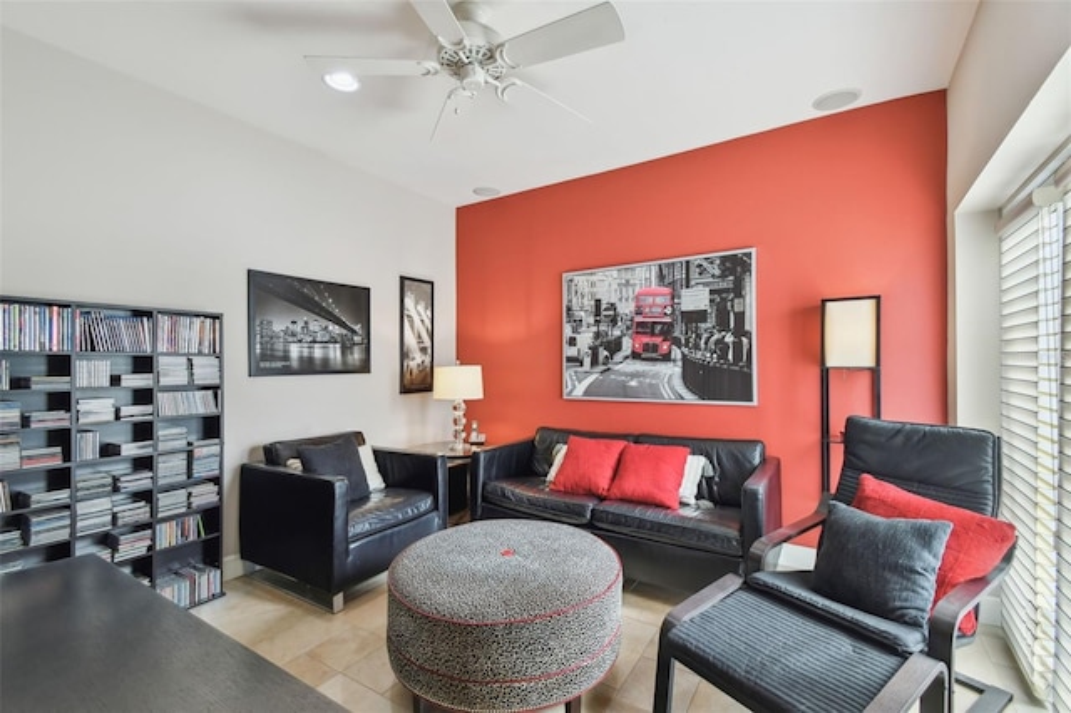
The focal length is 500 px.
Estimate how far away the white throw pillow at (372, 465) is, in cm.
346.9
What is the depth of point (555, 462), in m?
3.601
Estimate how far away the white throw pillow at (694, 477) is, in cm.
314.6
